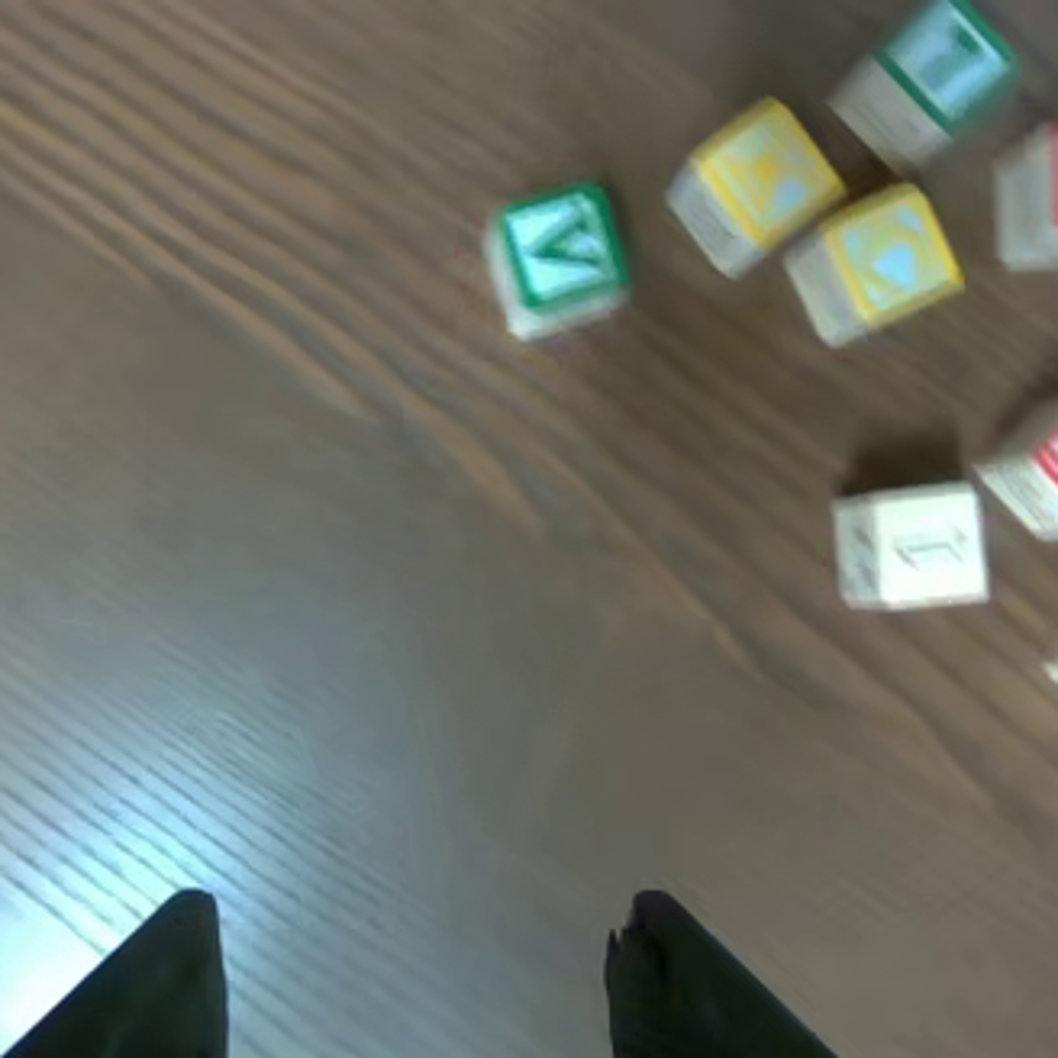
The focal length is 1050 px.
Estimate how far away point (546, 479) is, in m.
0.316
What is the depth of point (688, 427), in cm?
31.6
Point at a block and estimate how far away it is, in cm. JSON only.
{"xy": [759, 182], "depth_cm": 28.6}
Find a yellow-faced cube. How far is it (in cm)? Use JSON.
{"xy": [872, 269], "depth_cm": 28.6}
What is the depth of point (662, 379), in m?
0.316
